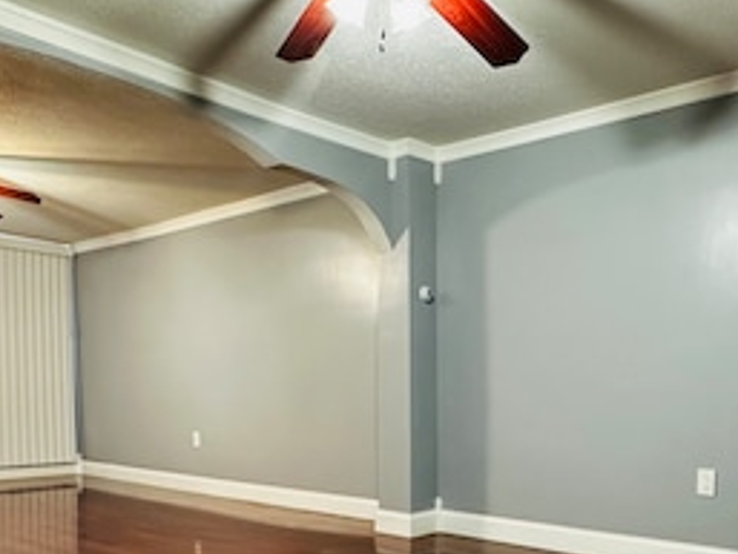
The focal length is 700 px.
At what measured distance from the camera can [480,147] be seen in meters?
4.29

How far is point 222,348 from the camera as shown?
18.8 ft

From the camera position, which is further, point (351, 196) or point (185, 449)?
point (185, 449)

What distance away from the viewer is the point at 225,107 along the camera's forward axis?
3.67 metres

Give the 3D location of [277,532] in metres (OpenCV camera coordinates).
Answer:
(-0.57, 1.62, 4.22)

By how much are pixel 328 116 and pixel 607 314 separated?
1804 mm

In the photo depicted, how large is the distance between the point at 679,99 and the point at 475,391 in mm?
1841

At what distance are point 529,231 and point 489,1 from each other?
4.77 ft

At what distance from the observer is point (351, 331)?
15.9ft

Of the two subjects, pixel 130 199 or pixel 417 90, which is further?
pixel 130 199

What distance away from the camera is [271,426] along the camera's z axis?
5267 mm

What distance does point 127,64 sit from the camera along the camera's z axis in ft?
10.9

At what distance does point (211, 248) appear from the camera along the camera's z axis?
235 inches

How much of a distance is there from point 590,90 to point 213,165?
7.93 ft

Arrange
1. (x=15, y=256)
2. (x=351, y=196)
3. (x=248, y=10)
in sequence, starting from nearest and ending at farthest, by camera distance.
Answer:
1. (x=248, y=10)
2. (x=351, y=196)
3. (x=15, y=256)

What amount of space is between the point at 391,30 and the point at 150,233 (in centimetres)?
411

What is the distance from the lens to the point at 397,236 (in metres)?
4.36

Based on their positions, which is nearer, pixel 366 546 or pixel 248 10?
pixel 248 10

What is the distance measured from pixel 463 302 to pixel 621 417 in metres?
1.21

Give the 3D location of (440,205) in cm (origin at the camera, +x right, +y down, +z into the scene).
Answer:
(46, -39, 448)

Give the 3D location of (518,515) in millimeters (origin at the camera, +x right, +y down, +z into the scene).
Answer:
(862, 1376, 3762)

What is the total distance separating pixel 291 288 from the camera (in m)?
5.29

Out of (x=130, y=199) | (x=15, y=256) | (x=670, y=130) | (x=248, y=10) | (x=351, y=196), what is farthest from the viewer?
(x=15, y=256)
